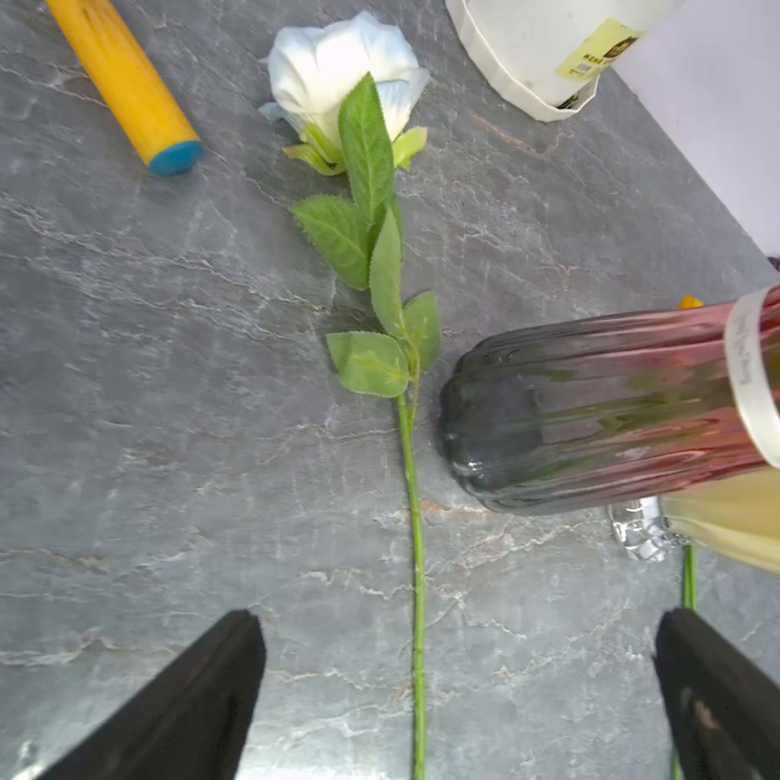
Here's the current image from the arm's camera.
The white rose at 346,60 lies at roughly 20.6cm from the camera.
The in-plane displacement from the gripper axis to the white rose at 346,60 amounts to 4.9cm to the left and 12.2cm up.
